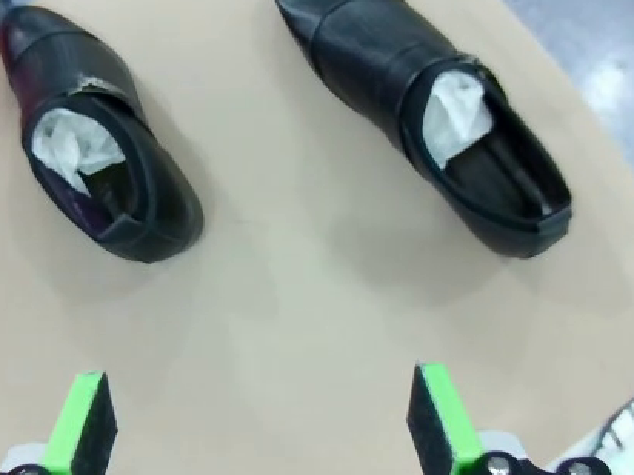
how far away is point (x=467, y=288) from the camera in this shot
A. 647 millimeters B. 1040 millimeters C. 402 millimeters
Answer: C
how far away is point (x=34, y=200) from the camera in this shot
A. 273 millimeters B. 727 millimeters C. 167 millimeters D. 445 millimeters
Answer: D
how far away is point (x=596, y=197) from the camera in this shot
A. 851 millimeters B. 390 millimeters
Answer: B
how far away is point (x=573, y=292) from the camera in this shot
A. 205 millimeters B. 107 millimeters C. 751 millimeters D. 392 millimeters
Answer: D
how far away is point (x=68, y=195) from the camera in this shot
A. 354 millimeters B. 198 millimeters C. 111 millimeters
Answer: A
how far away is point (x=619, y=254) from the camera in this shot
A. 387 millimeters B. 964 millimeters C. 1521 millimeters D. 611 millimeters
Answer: A
